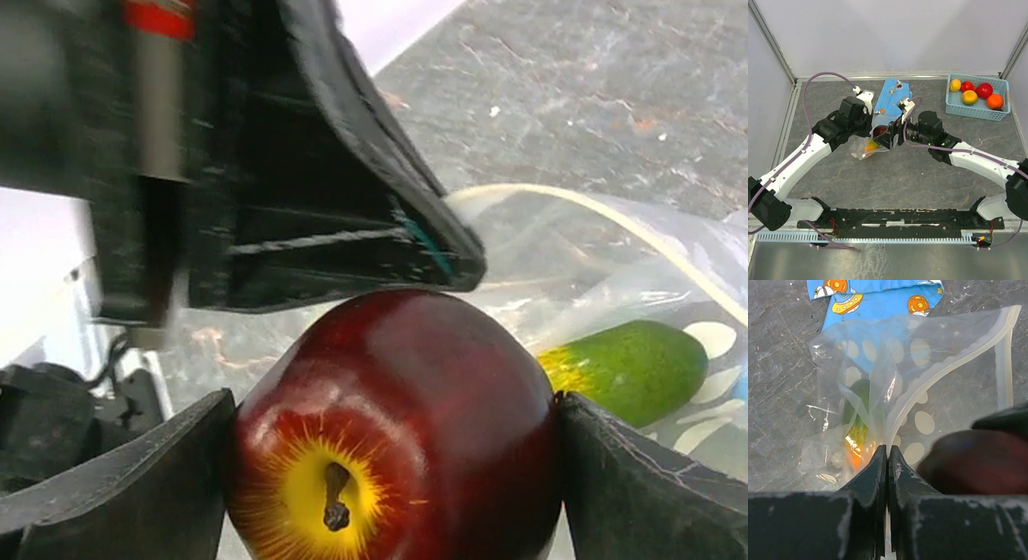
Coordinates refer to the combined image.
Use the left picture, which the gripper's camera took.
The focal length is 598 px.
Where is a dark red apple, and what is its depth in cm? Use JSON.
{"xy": [403, 452], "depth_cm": 10.6}
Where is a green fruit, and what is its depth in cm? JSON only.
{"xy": [632, 366], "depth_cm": 29.4}
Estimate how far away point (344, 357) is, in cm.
11.6
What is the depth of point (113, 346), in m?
0.56
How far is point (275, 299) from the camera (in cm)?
16.3
